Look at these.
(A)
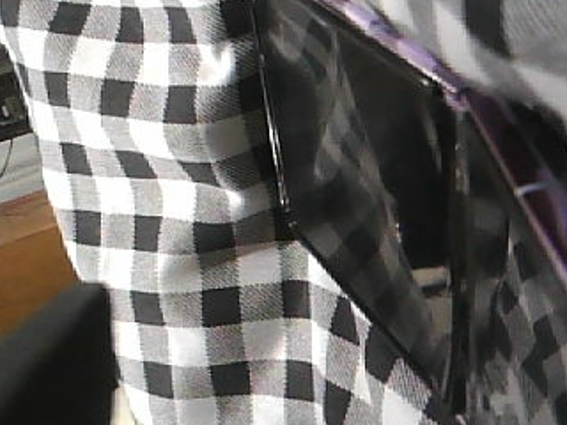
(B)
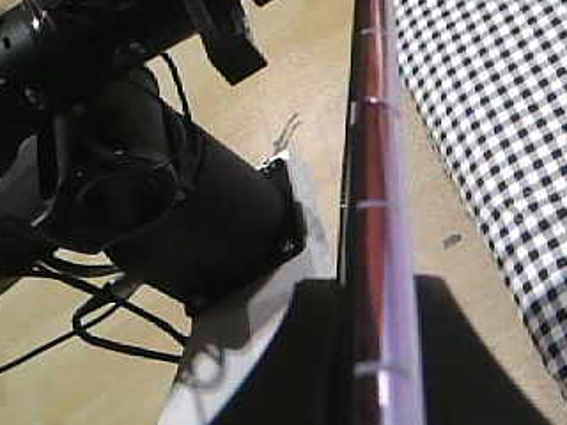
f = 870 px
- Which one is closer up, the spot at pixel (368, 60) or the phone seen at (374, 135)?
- the phone seen at (374, 135)
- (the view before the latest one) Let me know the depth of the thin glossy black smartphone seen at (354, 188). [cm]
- 17.2 cm
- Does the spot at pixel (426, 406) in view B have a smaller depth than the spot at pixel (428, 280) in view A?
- yes
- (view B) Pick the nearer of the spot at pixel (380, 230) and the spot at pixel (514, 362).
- the spot at pixel (380, 230)
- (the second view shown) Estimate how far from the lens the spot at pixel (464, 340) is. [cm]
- 9.8 cm
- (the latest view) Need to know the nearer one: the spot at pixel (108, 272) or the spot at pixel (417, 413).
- the spot at pixel (417, 413)
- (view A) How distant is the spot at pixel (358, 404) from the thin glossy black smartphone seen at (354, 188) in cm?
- 6.1 cm
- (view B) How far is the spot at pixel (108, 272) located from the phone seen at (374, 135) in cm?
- 47.5 cm
